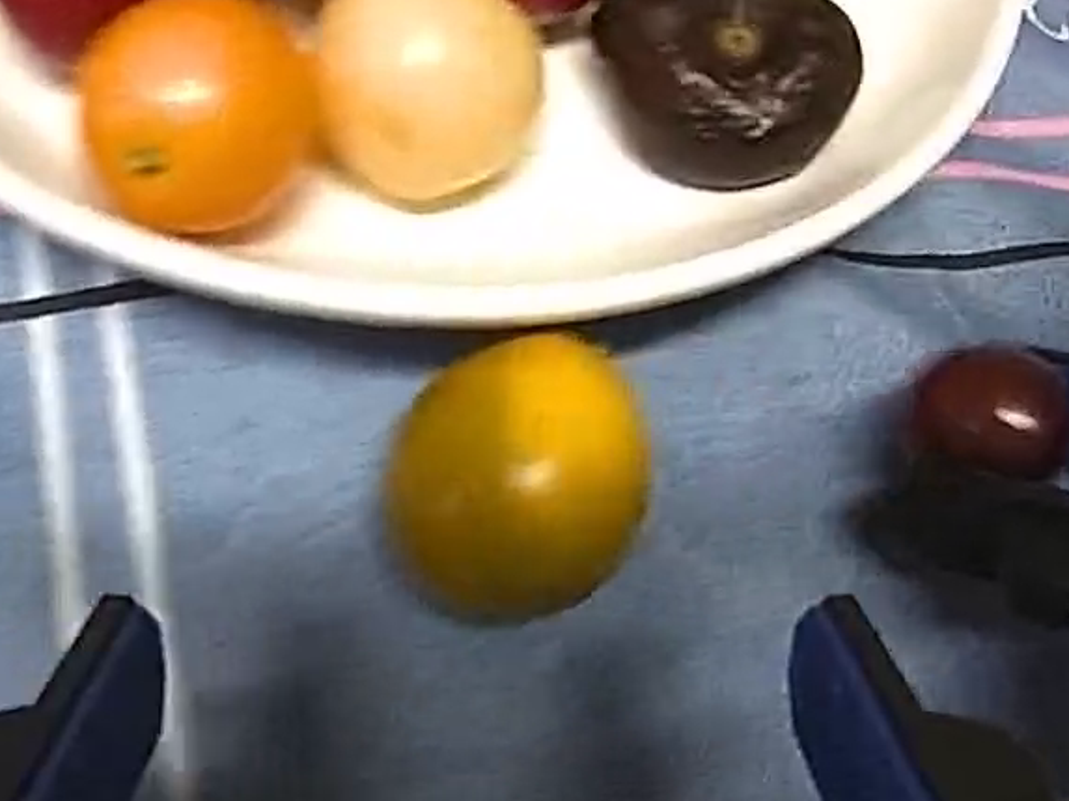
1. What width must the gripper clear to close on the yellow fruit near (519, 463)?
It measures about 1.5 inches.
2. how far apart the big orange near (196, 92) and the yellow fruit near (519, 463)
Looks like 2.7 inches.
